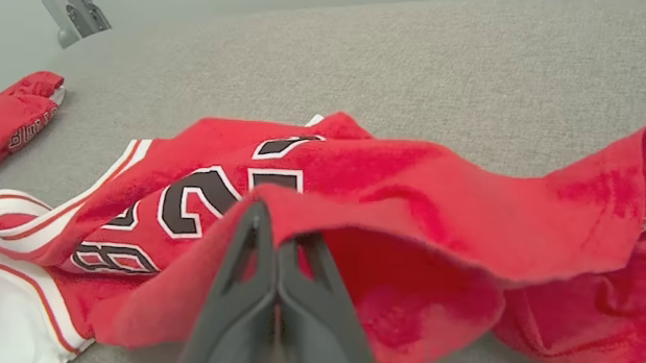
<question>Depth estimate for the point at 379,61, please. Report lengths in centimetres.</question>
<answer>41cm.</answer>
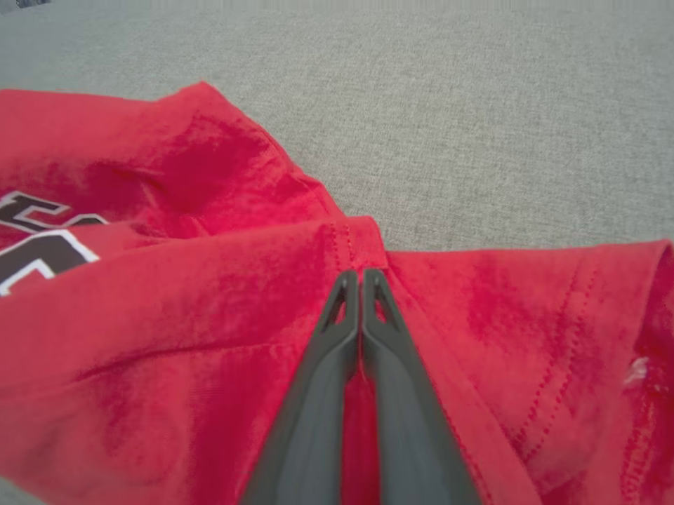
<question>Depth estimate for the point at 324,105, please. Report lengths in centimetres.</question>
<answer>20cm.</answer>
